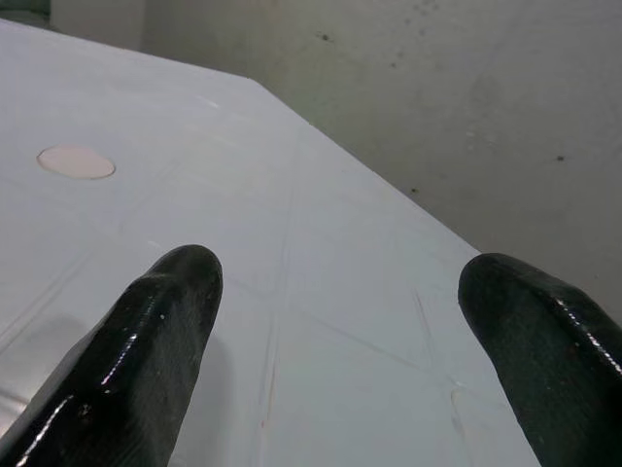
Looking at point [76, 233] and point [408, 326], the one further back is point [408, 326].
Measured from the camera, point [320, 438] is 7 inches away.
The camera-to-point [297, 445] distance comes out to 7 inches.
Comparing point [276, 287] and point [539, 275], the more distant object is point [276, 287].
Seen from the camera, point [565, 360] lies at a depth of 3 inches.
